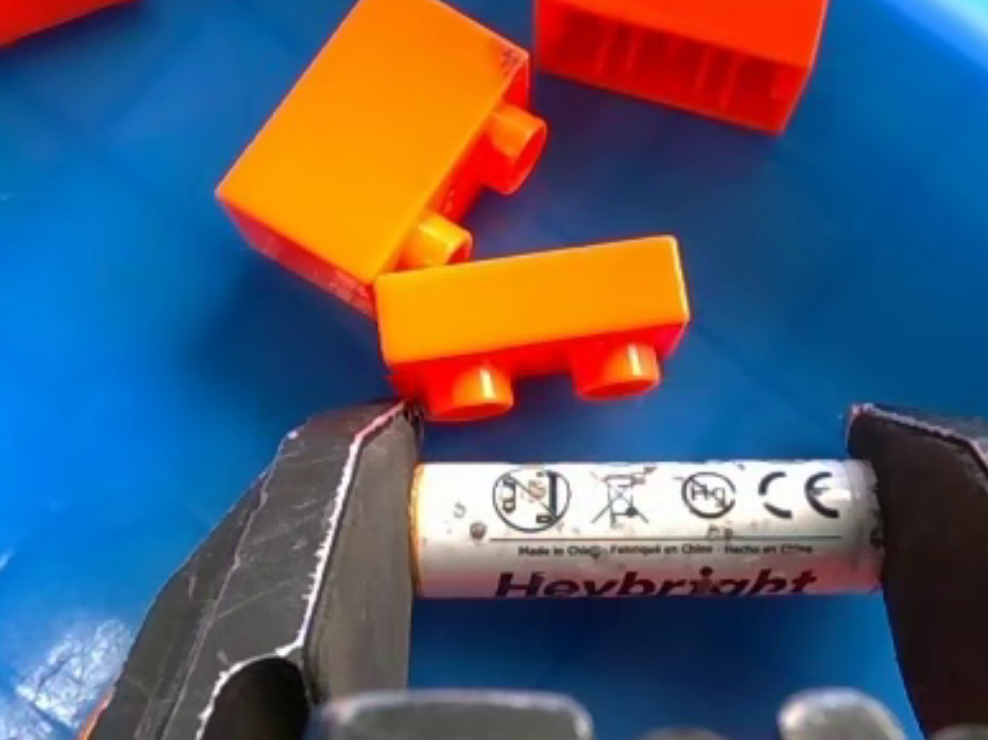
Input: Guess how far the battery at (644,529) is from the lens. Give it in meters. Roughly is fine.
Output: Around 0.10 meters.
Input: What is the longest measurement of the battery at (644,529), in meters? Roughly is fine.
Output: close to 0.05 meters
